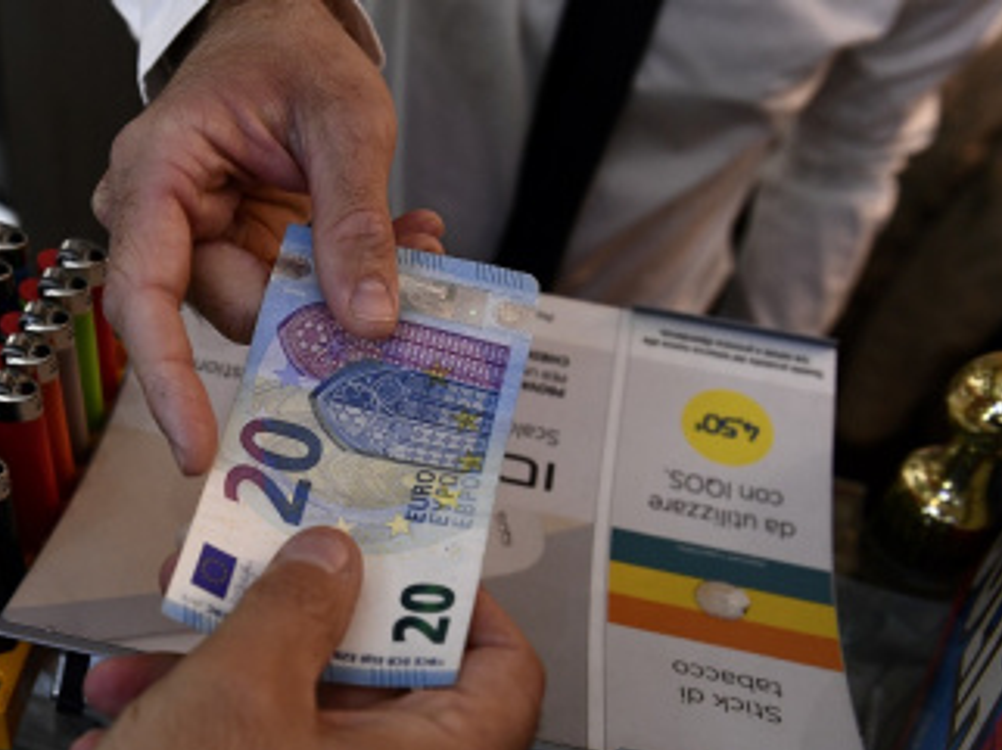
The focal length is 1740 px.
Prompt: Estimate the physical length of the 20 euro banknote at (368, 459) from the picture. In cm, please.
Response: 14.0

